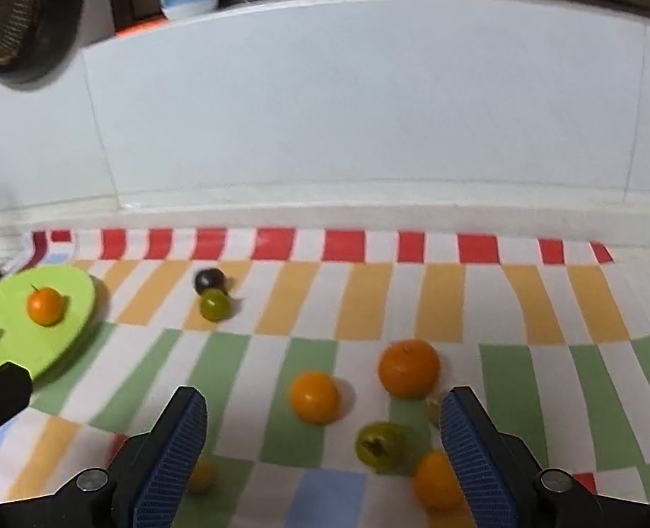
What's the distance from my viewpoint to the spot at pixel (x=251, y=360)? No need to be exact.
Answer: Somewhere near 13in.
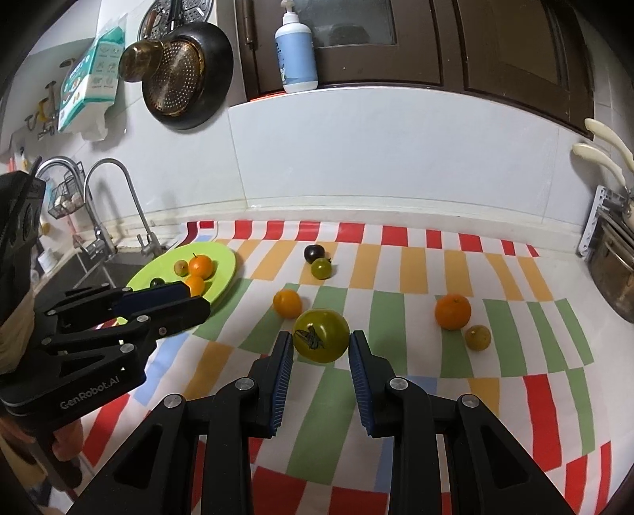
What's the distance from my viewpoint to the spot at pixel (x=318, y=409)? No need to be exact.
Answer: Somewhere near 7in.
